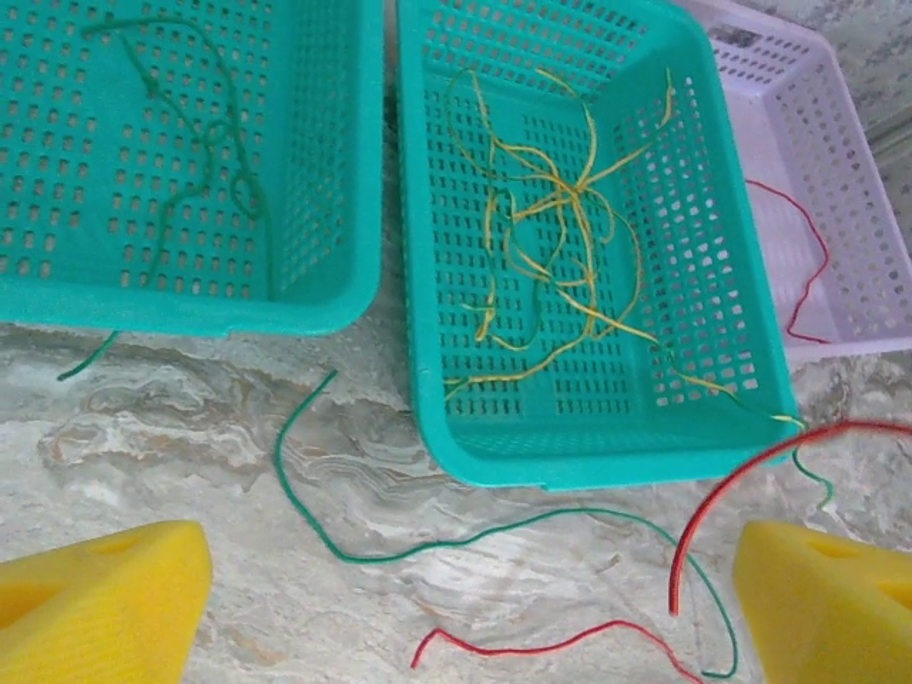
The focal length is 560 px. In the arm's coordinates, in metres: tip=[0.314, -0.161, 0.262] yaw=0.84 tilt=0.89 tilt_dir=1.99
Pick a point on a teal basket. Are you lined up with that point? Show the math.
Teal basket: at (606, 419)
Going straight down, the gripper lands at: (270, 546)
Gap right in the image ≈ 0.233 m
Gap up in the image ≈ 0.089 m
Image right, in the arm's axes = (cos(yaw), sin(yaw)) = (cos(0.84), sin(0.84)) = (0.667, 0.745)
Image up, in the arm's axes = (-sin(yaw), cos(yaw)) = (-0.745, 0.667)
Move = gap right × image right + gap up × image up = 0.233 × (0.667, 0.745) + 0.089 × (-0.745, 0.667) = (0.089, 0.233) m
Target = tip + move = (0.314, -0.161) + (0.089, 0.233) = (0.403, 0.072) m
Distance to move = √(0.089² + 0.233²) = 0.249 m
Lined up (within 0.02 m)? 0.249 ≥ 0.02, so no
